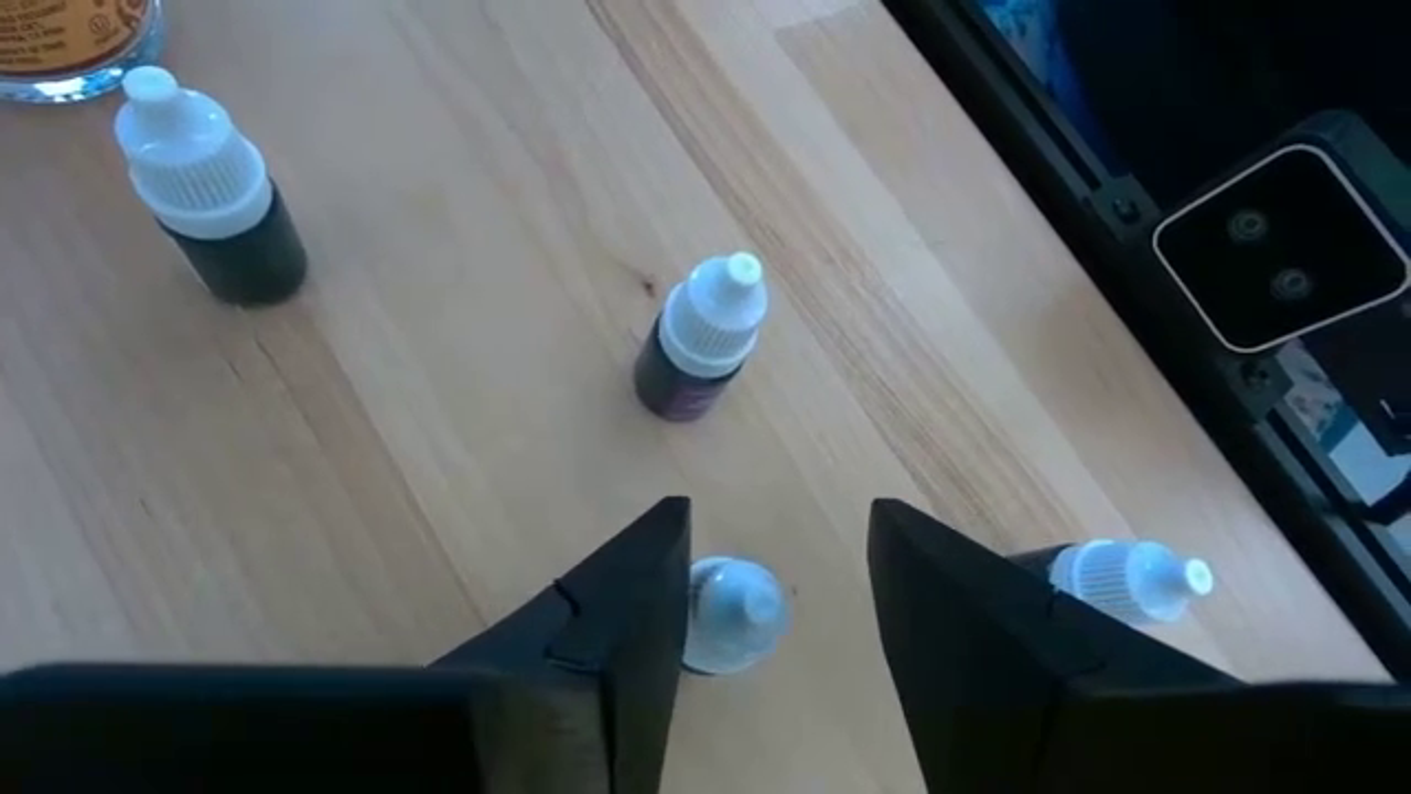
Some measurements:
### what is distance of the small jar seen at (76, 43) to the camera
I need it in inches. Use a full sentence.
From the lens, the small jar seen at (76, 43) is about 5.2 in away.

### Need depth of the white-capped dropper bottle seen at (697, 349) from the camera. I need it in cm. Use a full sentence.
The distance between the lens and the white-capped dropper bottle seen at (697, 349) is 12.5 cm.

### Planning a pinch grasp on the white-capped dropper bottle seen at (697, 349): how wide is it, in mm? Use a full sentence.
Measured across, the white-capped dropper bottle seen at (697, 349) comes to 17 mm.

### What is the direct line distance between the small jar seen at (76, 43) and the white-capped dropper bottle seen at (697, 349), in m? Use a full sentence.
The distance separating the small jar seen at (76, 43) and the white-capped dropper bottle seen at (697, 349) is roughly 0.129 m.

